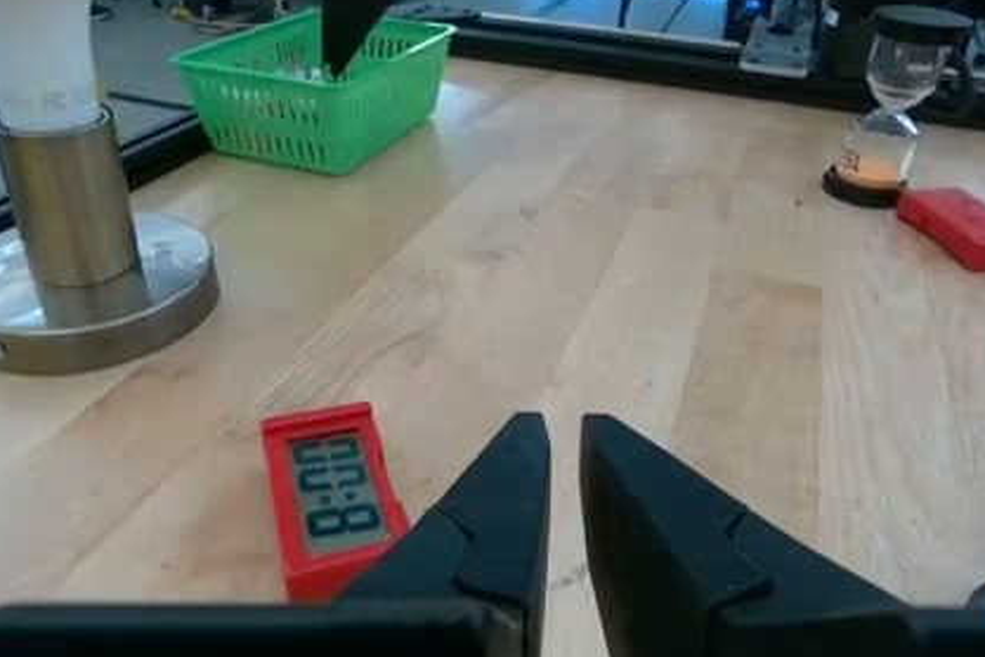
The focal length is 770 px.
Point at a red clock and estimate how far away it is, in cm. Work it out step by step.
Position in the image: (329, 492)
Edge pixels: (274, 510), (393, 491)
Size in the image = √((393 - 274)² + (510 - 491)²) = 121 px
Physical size ≈ 3.2 cm
Depth = focal length × physical size / size in the image = 770 × 3.2 / 121 = 20.4 cm
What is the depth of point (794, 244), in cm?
37.9
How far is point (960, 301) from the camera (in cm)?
33.7
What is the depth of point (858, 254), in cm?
37.1
